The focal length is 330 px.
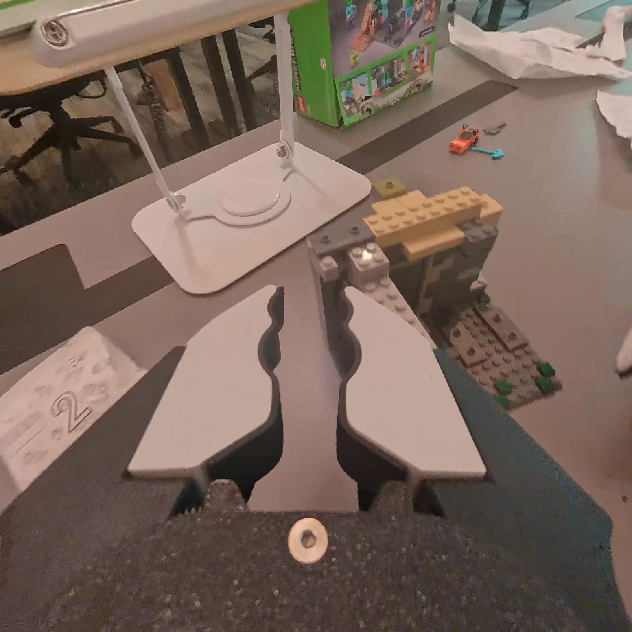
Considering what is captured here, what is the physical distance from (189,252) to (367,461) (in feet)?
0.956

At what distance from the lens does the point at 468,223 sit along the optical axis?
18.1cm

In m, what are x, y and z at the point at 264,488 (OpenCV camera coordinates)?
(-0.031, 0.101, 0.192)

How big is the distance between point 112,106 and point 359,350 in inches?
123.70

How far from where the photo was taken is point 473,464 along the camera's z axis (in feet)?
0.212

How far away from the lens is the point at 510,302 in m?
0.252

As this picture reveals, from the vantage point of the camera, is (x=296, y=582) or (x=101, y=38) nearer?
(x=296, y=582)

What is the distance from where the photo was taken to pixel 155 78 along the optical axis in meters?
2.096

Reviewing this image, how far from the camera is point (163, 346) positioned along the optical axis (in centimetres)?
25.6

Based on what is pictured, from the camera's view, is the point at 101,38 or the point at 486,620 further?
the point at 101,38

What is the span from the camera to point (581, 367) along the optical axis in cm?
21.7

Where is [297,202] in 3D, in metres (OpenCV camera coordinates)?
(-0.021, -0.120, 0.344)

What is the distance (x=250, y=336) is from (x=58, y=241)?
1.206ft

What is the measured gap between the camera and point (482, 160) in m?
0.365

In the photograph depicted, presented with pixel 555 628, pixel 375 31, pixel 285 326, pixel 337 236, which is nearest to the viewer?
pixel 555 628

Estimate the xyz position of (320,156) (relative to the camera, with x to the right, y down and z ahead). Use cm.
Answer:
(0.4, -19.2, 39.3)

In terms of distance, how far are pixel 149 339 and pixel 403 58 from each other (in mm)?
468

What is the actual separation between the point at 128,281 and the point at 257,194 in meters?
0.154

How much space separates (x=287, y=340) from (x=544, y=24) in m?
0.838

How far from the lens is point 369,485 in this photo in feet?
0.241

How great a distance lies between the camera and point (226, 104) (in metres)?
1.741

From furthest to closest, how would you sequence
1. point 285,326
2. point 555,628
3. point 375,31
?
1. point 375,31
2. point 285,326
3. point 555,628

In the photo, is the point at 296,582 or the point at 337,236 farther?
the point at 337,236
